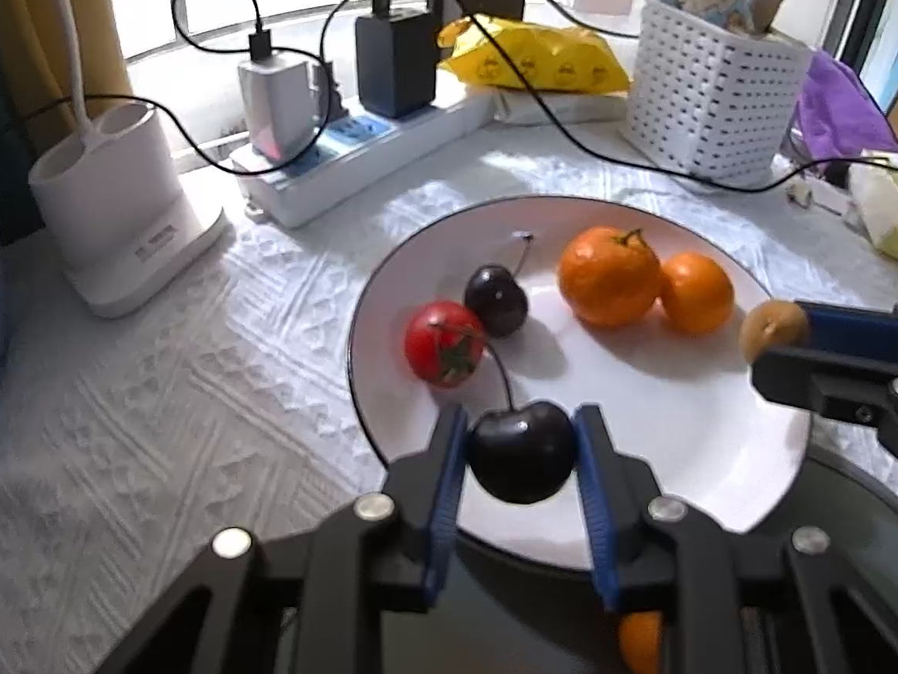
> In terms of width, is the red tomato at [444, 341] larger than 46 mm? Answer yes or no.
No
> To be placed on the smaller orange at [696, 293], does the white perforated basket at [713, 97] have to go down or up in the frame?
down
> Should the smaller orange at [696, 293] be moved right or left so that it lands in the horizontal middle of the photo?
left
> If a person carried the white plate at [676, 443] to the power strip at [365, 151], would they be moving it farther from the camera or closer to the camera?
farther
